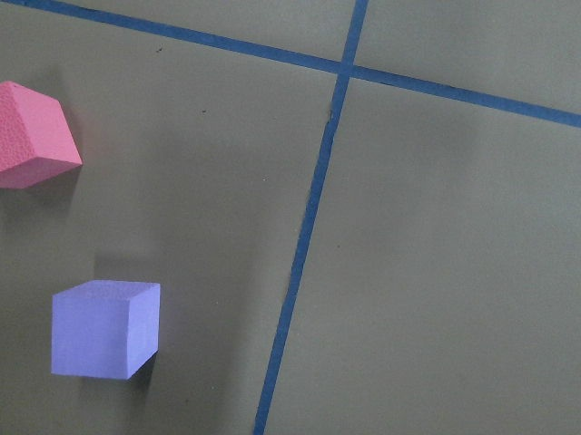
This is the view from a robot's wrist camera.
width of the purple block @ <105, 327> in scene - 8.3cm
